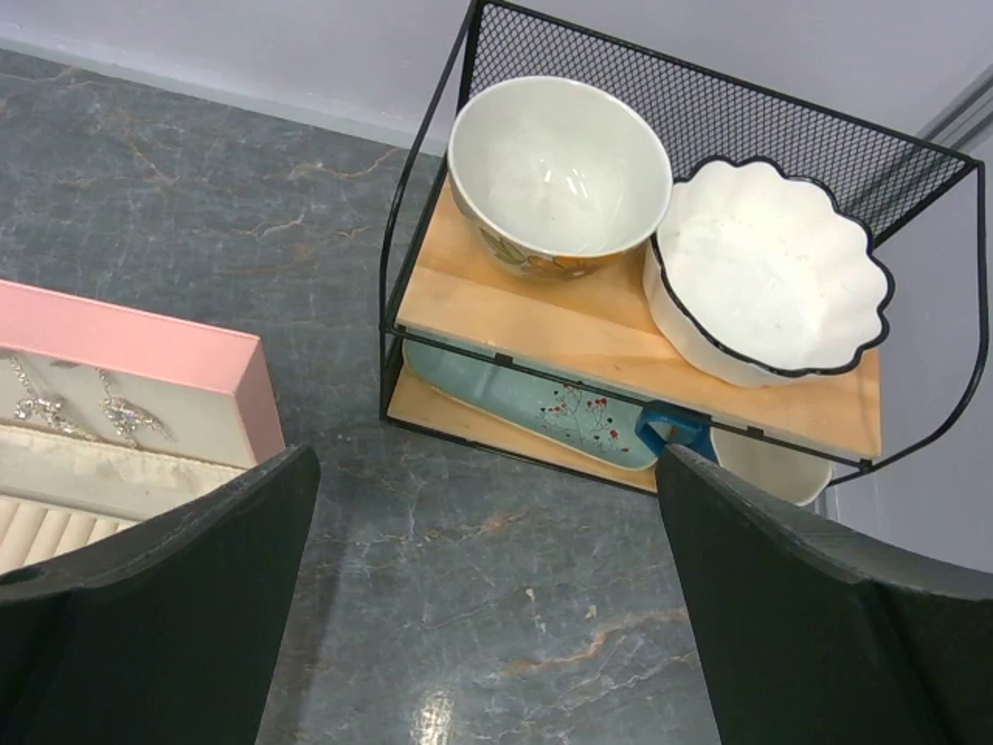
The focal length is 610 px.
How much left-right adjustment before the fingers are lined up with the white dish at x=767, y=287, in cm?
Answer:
16.8 centimetres right, roughly.
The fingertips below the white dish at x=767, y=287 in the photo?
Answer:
Yes.
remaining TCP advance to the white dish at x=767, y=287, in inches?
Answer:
Around 7.6 inches forward.
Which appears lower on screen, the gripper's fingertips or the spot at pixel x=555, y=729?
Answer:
The spot at pixel x=555, y=729 is lower in the picture.
